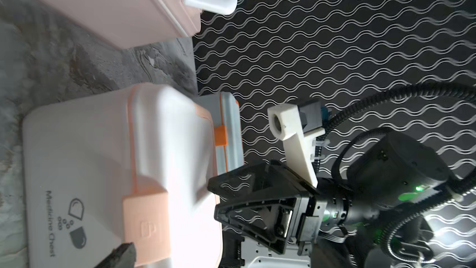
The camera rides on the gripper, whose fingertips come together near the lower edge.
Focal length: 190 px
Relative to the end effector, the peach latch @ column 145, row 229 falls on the left.
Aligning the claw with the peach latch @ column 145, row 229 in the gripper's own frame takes 2.2 in to the left and 0.8 in down.
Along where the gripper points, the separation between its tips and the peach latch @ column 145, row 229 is 1.3 in.
